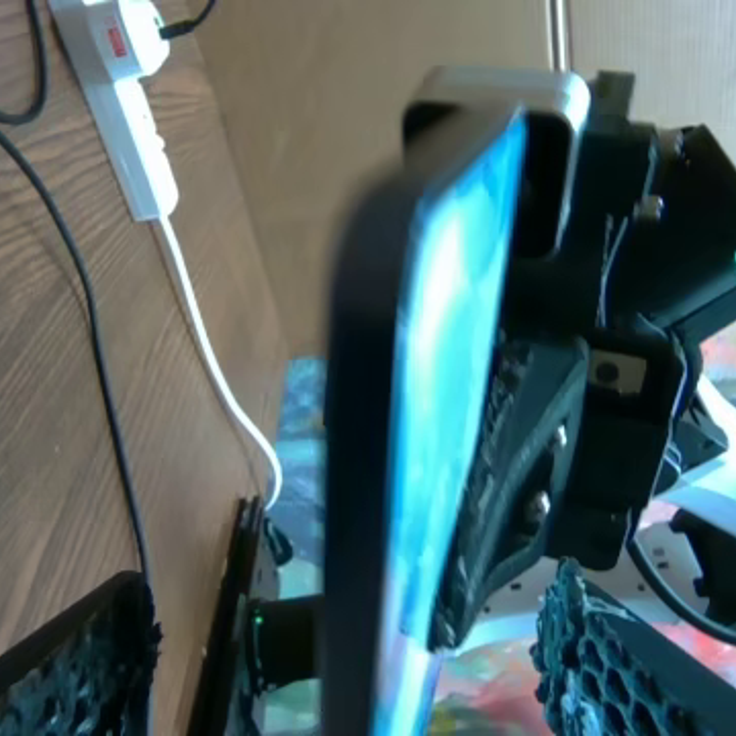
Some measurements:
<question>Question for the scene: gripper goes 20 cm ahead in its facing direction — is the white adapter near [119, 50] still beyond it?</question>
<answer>yes</answer>
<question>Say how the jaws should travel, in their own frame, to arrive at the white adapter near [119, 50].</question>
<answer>left 16 cm; up 7 cm; forward 41 cm</answer>
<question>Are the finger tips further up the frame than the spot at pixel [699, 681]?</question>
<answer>yes</answer>
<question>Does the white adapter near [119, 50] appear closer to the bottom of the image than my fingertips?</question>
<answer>no</answer>
